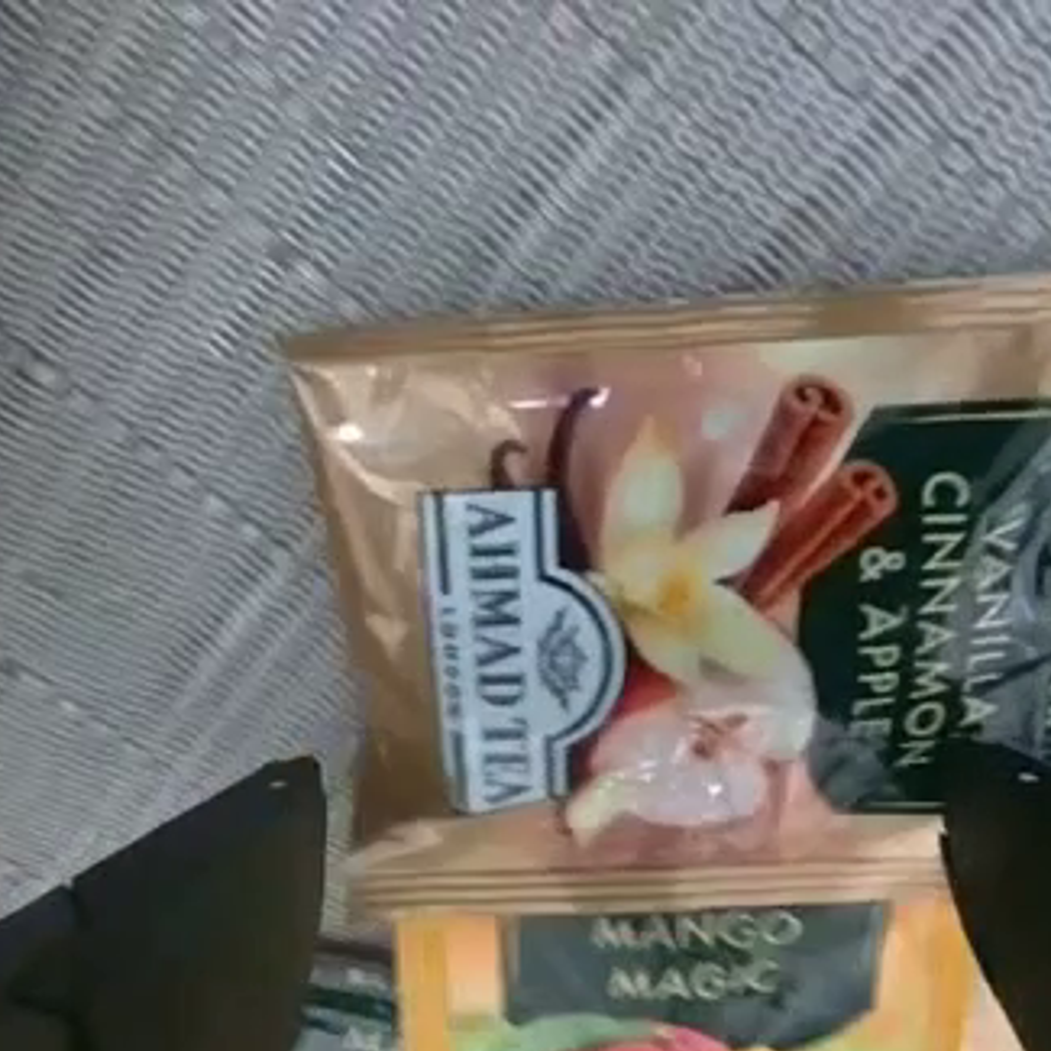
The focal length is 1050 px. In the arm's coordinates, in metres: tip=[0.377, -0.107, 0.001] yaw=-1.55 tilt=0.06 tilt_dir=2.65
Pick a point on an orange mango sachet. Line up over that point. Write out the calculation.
Orange mango sachet: at (658, 1033)
Where the gripper would land: (626, 776)
Error right in the picture ≈ 0.004 m
Error up in the picture ≈ -0.024 m
Picture right, in the arm's axes = (cos(yaw), sin(yaw)) = (cos(-1.55), sin(-1.55)) = (0.021, -1.000)
Picture up, in the arm's axes = (-sin(yaw), cos(yaw)) = (1.000, 0.021)
Move = error right × picture right + error up × picture up = 0.004 × (0.021, -1.000) + (-0.024) × (1.000, 0.021) = (-0.024, -0.005) m
New position = tip + move = (0.377, -0.107) + (-0.024, -0.005) = (0.353, -0.112) m
Distance to move = √((-0.024)² + (-0.005)²) = 0.025 m
Lined up already (within 0.02 m)? 0.025 ≥ 0.02, so no
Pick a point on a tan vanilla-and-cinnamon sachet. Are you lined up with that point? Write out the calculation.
Tan vanilla-and-cinnamon sachet: at (732, 554)
Where the gripper would land: (626, 776)
Error right in the picture ≈ 0.008 m
Error up in the picture ≈ 0.028 m
Picture right, in the arm's axes = (cos(yaw), sin(yaw)) = (cos(-1.55), sin(-1.55)) = (0.021, -1.000)
Picture up, in the arm's axes = (-sin(yaw), cos(yaw)) = (1.000, 0.021)
Move = error right × picture right + error up × picture up = 0.008 × (0.021, -1.000) + 0.028 × (1.000, 0.021) = (0.028, -0.007) m
New position = tip + move = (0.377, -0.107) + (0.028, -0.007) = (0.405, -0.114) m
Distance to move = √(0.028² + (-0.007)²) = 0.029 m
Lined up (within 0.02 m)? 0.029 ≥ 0.02, so no
